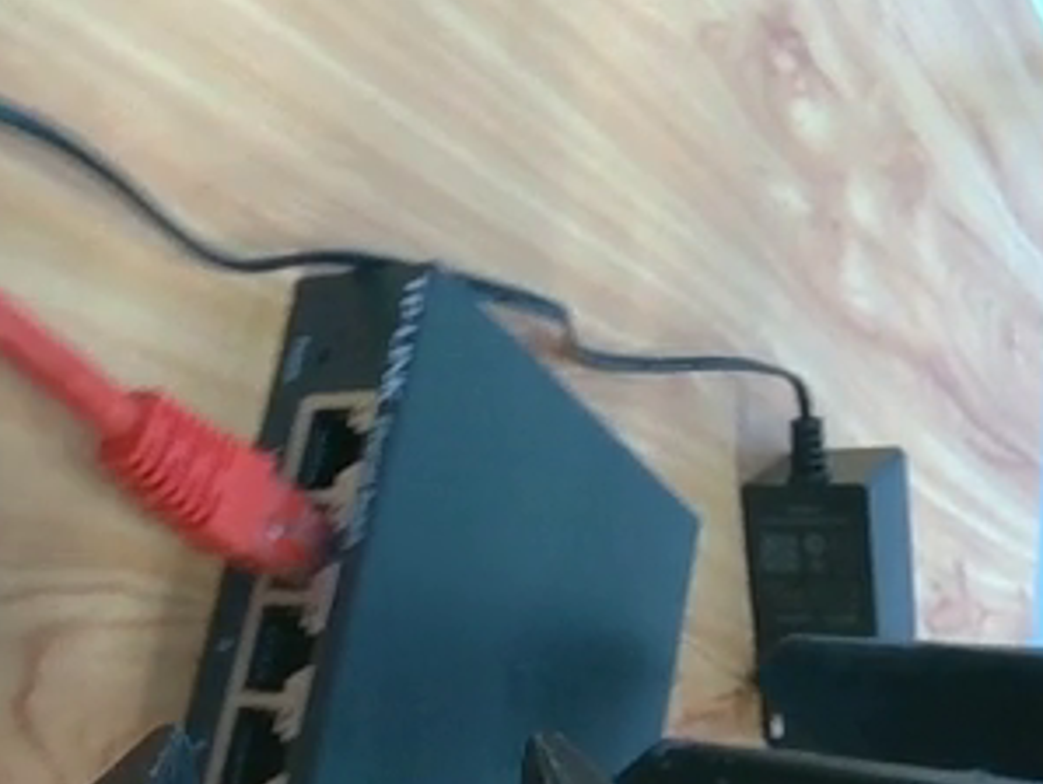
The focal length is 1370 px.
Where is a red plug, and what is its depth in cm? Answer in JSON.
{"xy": [225, 495], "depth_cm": 17.1}
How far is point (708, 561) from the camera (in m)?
0.334
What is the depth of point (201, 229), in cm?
18.9
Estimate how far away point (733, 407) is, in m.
0.342
